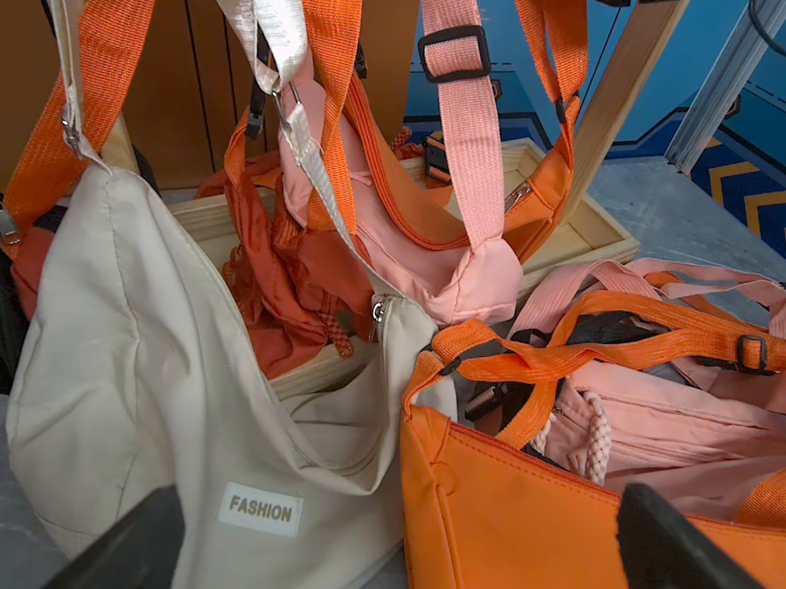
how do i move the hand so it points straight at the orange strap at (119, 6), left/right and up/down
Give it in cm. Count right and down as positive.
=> -15.1, -9.0
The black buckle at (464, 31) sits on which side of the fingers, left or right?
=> right
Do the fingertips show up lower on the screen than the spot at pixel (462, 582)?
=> no
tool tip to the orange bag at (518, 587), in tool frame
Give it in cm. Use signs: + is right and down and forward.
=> 6.5, 18.3, 8.5
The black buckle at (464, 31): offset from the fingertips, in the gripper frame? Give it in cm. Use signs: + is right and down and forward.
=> 3.5, -7.8, 22.7
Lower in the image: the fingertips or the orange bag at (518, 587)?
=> the orange bag at (518, 587)
